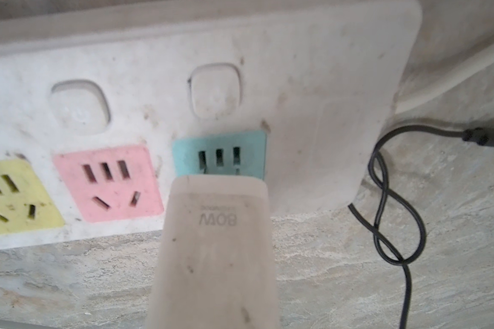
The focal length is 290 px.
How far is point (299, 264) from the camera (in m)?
0.22
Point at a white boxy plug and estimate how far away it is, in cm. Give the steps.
Position in the image: (216, 280)
Endpoints: (149, 299), (278, 304)
Apparent size = √((278 - 149)² + (304 - 299)²) = 129 px
True size ≈ 3.4 cm
Depth = focal length × true size / apparent size = 290 × 3.4 / 129 = 7.6 cm
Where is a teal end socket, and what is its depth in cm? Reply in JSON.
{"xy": [219, 154], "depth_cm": 10.9}
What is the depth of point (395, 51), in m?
0.09
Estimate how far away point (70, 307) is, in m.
0.23
